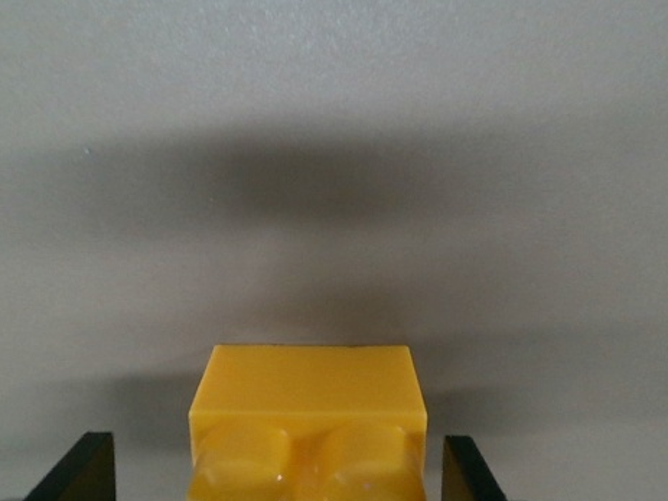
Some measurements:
Question: i need the depth for pixel 589,16
1) 69 cm
2) 151 cm
3) 15 cm
4) 32 cm
Answer: 3) 15 cm

Question: Estimate depth: pixel 371,498.
1) 23 cm
2) 14 cm
Answer: 2) 14 cm

Question: Pick the nearer of pixel 332,321 and pixel 95,454.
1) pixel 332,321
2) pixel 95,454
Answer: 2) pixel 95,454

Question: What's the depth of pixel 414,70 in this frame?
1) 3 cm
2) 15 cm
3) 2 cm
4) 7 cm
Answer: 2) 15 cm

Question: Distance, pixel 589,16 to pixel 332,321?
1) 11 cm
2) 7 cm
3) 5 cm
Answer: 1) 11 cm

